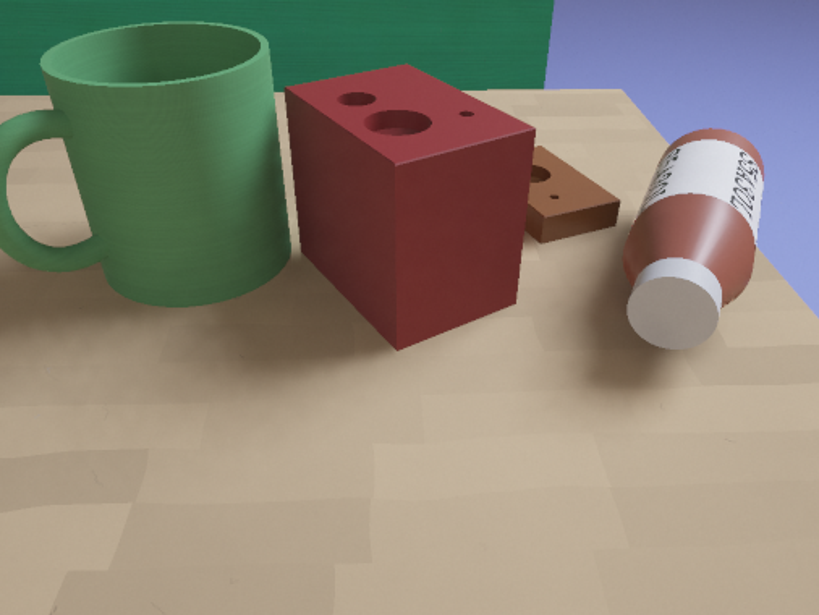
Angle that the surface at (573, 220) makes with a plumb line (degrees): 0
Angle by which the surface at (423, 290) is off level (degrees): 90
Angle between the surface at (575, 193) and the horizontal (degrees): 0
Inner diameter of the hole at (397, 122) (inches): 0.9
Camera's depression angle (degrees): 36
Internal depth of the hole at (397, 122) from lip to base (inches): 0.3
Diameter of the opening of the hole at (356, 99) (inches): 0.6
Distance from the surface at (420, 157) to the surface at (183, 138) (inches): 3.4
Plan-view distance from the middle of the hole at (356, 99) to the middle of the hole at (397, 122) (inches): 1.1
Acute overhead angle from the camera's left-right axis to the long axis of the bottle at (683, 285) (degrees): 65
